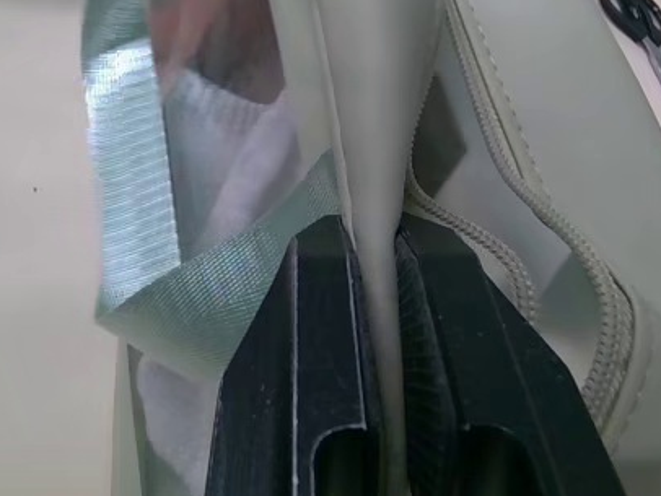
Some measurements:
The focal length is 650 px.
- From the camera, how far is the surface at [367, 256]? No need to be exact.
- 3 in
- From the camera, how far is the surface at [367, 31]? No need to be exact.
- 4 in
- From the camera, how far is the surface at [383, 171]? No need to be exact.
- 3 in
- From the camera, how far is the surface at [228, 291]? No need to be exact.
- 4 in
